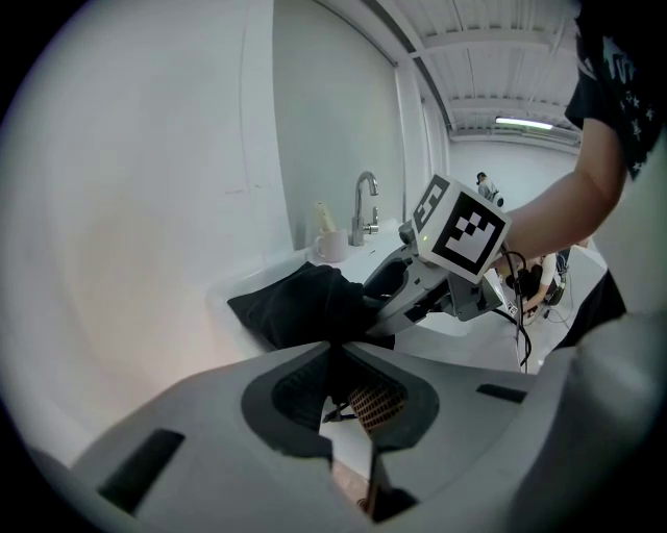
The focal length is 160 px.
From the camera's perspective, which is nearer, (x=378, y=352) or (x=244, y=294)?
(x=378, y=352)

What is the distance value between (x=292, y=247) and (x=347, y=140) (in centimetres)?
70.1

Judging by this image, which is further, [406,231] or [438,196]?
[406,231]

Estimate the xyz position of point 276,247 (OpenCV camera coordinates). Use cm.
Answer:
(-15.4, -5.0, 41.1)

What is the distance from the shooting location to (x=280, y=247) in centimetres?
42.0

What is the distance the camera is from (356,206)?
21.46 inches

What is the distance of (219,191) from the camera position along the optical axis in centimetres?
27.8

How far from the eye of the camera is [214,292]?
30.2cm

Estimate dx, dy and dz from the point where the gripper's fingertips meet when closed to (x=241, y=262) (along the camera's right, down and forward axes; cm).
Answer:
(-23.1, -6.0, 23.9)

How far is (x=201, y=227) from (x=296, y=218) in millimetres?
340

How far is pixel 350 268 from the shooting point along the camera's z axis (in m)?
0.477

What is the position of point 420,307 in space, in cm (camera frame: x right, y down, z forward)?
(8.6, 4.2, 14.1)

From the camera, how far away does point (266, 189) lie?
13.98 inches

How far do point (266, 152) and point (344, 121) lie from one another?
628mm

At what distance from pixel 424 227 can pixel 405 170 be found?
1.829 metres

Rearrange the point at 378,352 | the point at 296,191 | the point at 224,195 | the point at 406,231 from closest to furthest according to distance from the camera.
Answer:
the point at 378,352, the point at 406,231, the point at 224,195, the point at 296,191

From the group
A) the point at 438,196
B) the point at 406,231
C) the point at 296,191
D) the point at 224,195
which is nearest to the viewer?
the point at 438,196

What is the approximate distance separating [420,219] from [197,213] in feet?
1.273

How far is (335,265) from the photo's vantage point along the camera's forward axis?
0.448 meters

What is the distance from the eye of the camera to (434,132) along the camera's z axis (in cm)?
192.2

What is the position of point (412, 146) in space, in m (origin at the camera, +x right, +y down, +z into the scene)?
(0.834, -1.271, 1.329)

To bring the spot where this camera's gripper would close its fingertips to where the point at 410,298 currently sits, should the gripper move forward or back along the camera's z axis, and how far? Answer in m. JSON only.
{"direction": "forward", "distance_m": 0.030}

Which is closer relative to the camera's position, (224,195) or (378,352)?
(378,352)

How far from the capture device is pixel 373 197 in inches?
39.70

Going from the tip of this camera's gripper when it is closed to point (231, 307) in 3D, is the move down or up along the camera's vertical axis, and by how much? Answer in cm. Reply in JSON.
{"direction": "down", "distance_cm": 3.1}

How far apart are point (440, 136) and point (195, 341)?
13.625 feet

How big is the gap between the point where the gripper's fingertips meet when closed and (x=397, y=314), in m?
0.067
